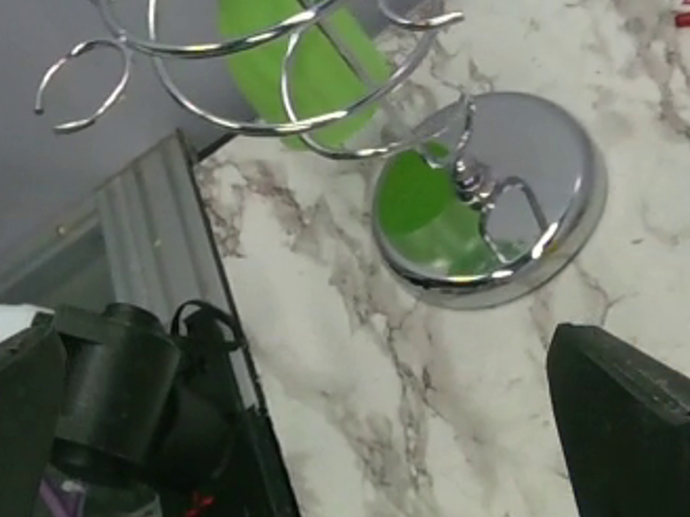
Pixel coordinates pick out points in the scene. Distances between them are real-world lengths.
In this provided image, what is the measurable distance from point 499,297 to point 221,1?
0.739ft

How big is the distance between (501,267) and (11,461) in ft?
1.23

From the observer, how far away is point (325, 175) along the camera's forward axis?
597 millimetres

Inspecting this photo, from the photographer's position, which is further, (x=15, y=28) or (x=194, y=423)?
(x=15, y=28)

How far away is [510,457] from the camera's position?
434 millimetres

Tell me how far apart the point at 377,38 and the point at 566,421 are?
53.8cm

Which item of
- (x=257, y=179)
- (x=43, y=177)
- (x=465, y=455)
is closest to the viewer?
(x=465, y=455)

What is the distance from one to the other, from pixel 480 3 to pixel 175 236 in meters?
0.29

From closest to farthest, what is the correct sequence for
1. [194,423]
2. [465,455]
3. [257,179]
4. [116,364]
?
[116,364] < [465,455] < [194,423] < [257,179]

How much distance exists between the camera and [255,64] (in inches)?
17.78

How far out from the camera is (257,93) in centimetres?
46.9

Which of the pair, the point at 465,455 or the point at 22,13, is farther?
the point at 22,13

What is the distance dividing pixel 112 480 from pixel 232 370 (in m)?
0.14

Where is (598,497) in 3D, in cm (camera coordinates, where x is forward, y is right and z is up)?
(12.4, 3.8, -3.6)

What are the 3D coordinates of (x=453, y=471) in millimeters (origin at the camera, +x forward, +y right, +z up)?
(445, 58, -114)

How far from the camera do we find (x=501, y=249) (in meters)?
0.47

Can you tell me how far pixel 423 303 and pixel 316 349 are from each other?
76 millimetres

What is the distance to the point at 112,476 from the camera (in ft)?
1.39

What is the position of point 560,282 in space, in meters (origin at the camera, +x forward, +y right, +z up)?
(0.467, 0.121, -0.013)

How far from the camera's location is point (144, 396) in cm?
42.0

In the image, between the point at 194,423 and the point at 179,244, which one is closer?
the point at 194,423

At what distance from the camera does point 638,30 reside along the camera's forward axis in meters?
0.52

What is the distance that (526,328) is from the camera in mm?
463
